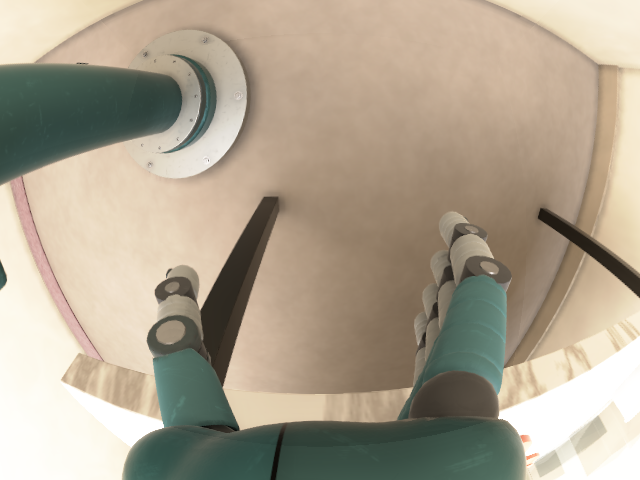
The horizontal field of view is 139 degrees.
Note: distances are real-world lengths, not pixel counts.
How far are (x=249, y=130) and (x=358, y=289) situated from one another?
2.255ft

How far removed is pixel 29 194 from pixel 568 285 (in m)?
2.848

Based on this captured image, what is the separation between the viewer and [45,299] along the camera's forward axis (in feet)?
3.290

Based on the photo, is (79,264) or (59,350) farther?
(59,350)

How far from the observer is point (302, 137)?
2.431 ft

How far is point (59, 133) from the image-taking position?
0.216m

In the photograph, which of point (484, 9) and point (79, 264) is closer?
point (484, 9)

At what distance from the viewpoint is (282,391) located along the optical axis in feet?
4.375

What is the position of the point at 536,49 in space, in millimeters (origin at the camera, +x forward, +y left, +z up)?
(550, -804, 707)

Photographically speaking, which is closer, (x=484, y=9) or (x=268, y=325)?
(x=484, y=9)

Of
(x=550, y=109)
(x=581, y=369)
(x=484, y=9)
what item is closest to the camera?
(x=581, y=369)

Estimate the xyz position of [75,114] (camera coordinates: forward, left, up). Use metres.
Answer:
(0.232, 0.356, 0.182)

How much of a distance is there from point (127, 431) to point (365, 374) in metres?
1.296

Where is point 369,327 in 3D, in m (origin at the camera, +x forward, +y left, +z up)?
(1.092, -0.216, -0.382)

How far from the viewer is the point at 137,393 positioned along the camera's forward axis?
0.476 feet

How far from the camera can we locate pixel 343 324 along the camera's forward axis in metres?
1.079

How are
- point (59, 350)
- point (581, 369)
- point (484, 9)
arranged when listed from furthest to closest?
point (59, 350) > point (484, 9) > point (581, 369)

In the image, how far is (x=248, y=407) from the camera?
0.501 feet

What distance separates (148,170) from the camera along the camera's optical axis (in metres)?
0.720

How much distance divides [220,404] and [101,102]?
0.473 metres

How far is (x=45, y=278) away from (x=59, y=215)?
60.4 centimetres

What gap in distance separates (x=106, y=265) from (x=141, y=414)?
118.7cm

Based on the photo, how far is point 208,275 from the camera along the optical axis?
3.148 feet
